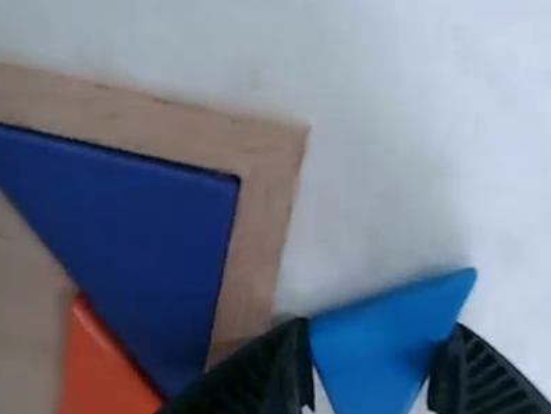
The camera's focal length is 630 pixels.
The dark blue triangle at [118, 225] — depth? 4.1 in
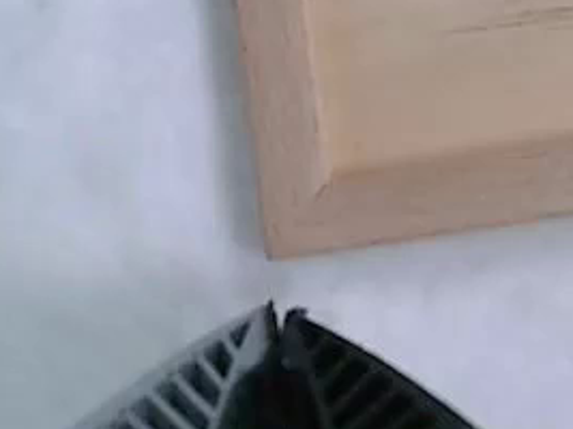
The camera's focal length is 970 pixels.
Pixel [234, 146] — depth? 5.5 in
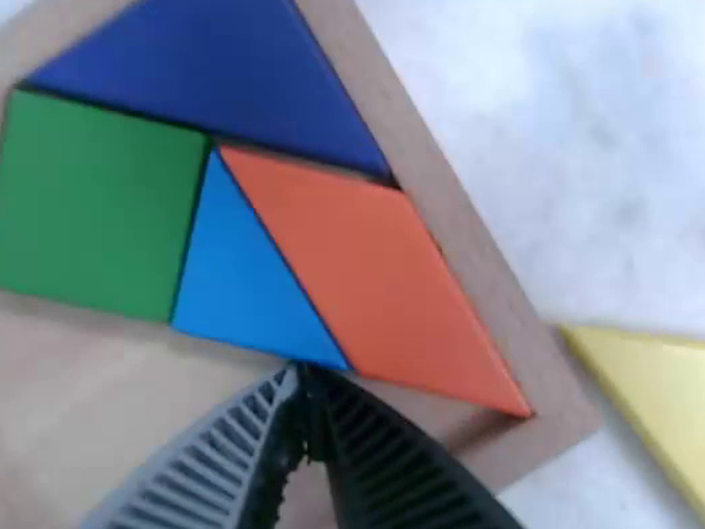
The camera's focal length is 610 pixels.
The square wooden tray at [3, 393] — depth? 4.8 in
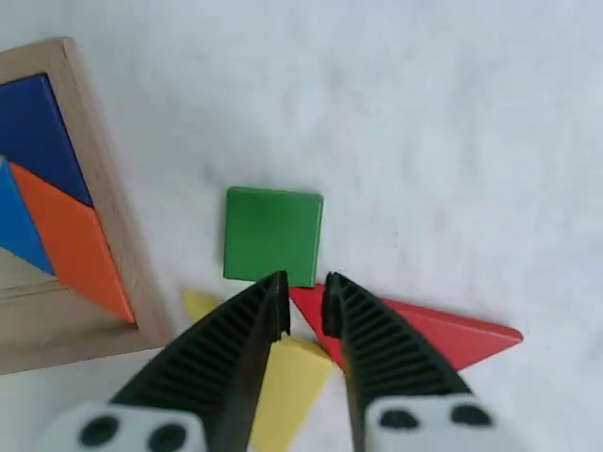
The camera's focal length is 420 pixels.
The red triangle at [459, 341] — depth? 6.6 in
